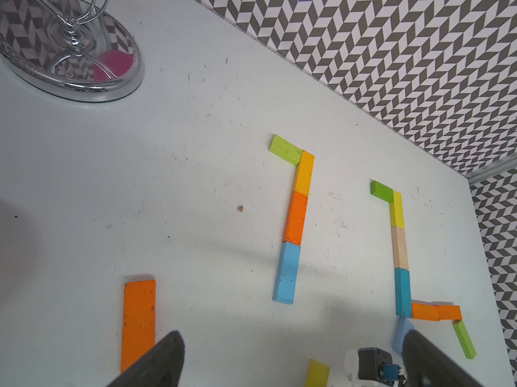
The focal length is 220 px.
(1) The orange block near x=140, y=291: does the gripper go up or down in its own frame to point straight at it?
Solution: down
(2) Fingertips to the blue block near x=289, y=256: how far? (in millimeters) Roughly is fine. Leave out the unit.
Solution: 254
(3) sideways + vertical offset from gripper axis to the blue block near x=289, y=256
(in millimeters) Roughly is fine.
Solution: 13 right; 131 down
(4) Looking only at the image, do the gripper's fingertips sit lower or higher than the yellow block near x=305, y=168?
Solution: lower
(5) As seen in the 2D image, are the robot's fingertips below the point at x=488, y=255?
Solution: yes
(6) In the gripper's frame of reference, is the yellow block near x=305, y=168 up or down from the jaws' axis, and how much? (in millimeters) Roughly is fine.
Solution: 37 down
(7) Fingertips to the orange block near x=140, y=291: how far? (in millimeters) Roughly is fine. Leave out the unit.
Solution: 225
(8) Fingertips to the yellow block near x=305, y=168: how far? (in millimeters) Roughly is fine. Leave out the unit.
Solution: 353
